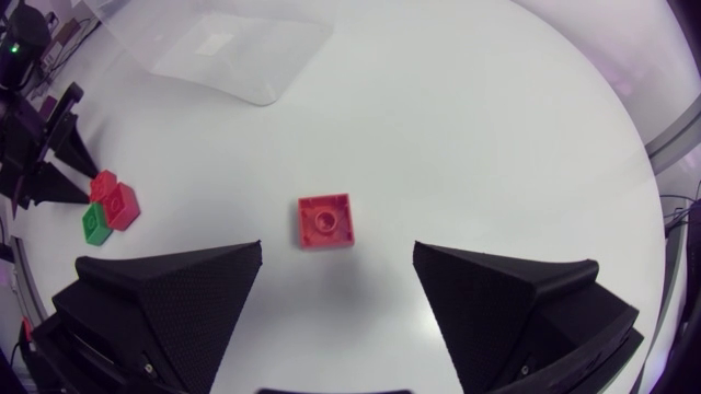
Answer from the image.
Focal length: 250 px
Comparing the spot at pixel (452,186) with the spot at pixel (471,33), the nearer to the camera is the spot at pixel (452,186).
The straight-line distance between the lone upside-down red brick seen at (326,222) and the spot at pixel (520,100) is 9.6 in.
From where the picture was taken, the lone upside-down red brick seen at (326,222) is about 6.1 in away.
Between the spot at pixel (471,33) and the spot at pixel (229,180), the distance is 13.1 in.
